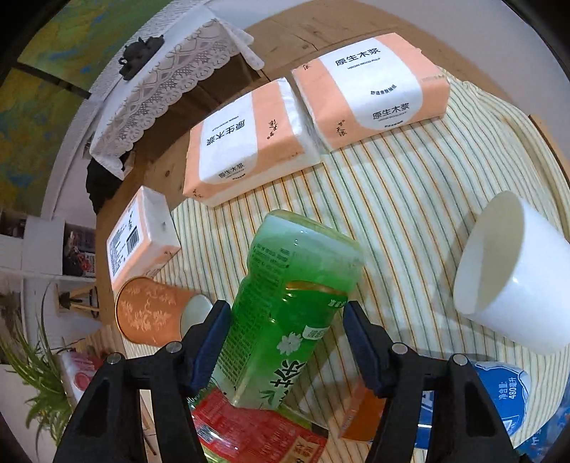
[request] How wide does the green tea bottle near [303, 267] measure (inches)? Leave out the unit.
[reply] 2
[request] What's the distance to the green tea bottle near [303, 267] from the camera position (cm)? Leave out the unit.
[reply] 10
